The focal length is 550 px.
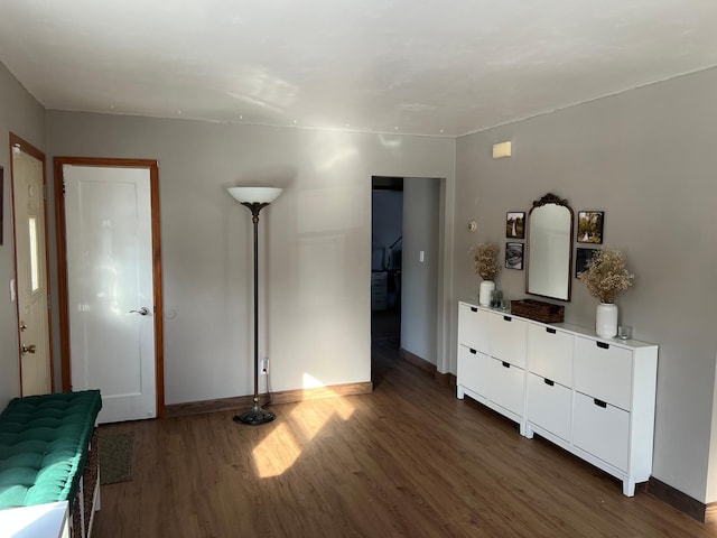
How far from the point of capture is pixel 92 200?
4.12 metres

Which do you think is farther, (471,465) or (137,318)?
(137,318)

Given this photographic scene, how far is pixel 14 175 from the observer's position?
9.87 ft

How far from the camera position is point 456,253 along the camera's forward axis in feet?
17.1

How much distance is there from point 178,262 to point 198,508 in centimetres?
197

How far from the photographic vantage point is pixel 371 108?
387cm

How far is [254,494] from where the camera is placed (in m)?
3.25

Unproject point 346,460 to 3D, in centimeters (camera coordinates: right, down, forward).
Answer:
(-8, 130, 372)

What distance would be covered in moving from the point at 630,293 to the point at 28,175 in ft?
12.4

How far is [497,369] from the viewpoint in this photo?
4.38 m

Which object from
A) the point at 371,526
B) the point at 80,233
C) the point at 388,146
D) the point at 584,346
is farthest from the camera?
the point at 388,146

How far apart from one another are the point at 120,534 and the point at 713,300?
3.35m

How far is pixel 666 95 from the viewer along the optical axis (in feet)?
10.3

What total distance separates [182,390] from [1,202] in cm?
226

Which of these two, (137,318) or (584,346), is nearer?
(584,346)

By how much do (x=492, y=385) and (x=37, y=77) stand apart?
12.5 ft

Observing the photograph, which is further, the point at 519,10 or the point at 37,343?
the point at 37,343

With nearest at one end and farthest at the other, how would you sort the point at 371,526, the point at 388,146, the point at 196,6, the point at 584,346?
the point at 196,6 < the point at 371,526 < the point at 584,346 < the point at 388,146

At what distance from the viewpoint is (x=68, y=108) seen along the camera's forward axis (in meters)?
3.94

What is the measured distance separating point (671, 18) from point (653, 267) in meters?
1.54

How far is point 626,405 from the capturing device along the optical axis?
3.21m

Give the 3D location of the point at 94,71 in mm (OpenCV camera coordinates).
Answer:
(-1433, -1074, 2967)

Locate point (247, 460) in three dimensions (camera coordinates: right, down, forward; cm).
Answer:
(-76, 130, 371)
